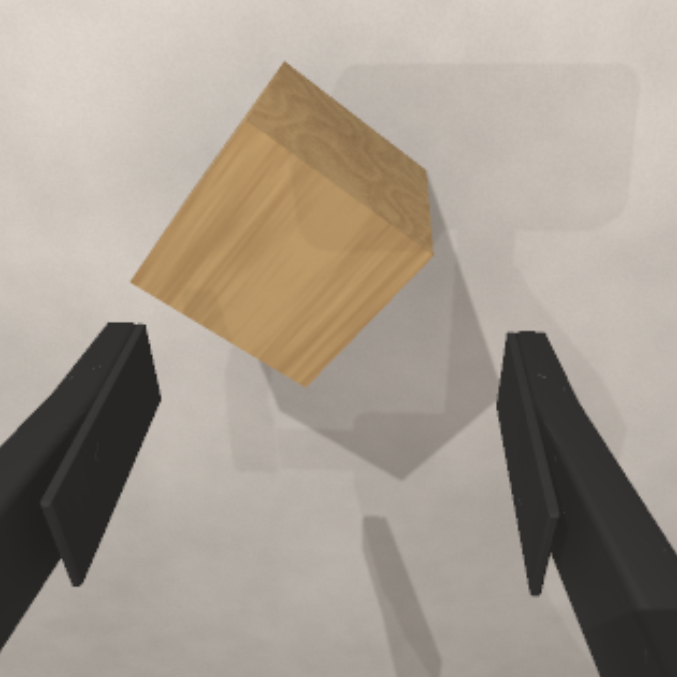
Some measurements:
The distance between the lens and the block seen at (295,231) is 13.7 cm.
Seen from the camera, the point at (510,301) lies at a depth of 20.0 cm.
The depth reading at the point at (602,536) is 8.0 cm.
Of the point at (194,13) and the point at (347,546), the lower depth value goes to the point at (194,13).
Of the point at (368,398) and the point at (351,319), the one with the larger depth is the point at (368,398).
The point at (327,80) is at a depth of 16.3 cm.
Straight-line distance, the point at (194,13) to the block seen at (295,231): 6.6 cm.
